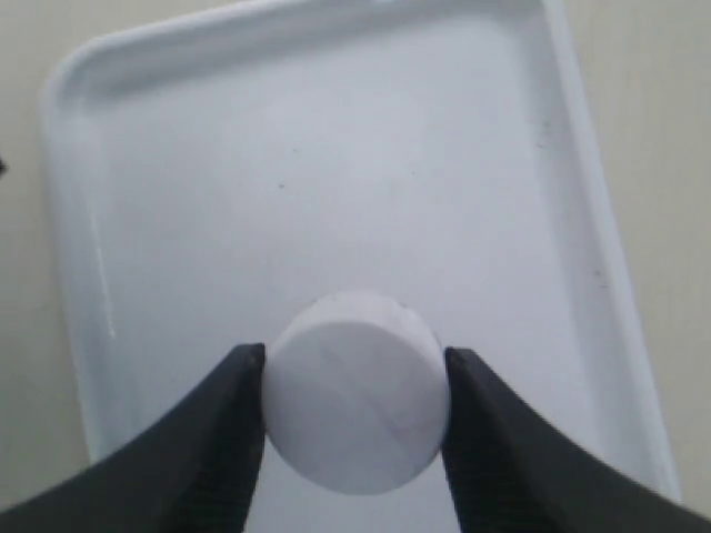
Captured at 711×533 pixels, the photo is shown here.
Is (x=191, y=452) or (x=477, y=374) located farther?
(x=477, y=374)

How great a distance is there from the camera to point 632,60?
0.657ft

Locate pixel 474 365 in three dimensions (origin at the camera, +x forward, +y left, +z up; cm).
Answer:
(10.8, -2.4, -2.4)

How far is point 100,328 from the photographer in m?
0.205

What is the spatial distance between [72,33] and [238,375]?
177mm

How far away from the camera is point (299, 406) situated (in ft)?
0.345

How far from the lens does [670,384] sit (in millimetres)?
193

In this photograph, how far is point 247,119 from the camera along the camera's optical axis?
0.208m

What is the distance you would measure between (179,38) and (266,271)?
9.4 cm

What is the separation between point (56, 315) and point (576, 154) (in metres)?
0.201

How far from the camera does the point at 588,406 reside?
0.634 ft

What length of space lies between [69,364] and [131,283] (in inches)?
1.51

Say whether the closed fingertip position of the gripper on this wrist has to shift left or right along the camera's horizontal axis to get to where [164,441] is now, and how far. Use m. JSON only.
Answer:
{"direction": "left", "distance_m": 0.029}

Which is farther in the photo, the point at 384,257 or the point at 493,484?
the point at 384,257

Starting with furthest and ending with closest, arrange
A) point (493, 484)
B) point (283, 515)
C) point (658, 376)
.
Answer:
point (658, 376) > point (493, 484) > point (283, 515)

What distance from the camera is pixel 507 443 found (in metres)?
0.082

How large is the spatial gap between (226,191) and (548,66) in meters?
0.127

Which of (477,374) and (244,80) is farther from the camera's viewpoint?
(244,80)

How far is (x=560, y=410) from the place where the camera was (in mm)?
194

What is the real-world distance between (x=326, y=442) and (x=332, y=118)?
0.484 feet

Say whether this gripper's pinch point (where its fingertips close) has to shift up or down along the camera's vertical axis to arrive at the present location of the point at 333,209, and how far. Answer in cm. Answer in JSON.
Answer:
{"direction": "up", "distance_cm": 4.4}

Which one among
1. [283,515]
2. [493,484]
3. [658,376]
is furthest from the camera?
[658,376]

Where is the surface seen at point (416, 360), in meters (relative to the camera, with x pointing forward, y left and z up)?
(0.104, -0.012, -0.022)

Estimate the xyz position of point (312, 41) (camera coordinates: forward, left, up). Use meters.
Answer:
(0.208, 0.015, 0.076)

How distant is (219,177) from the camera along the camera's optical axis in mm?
207

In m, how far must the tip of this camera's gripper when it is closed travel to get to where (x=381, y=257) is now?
0.086

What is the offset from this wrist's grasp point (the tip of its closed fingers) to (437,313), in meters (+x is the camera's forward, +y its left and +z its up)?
(0.079, -0.029, 0.006)
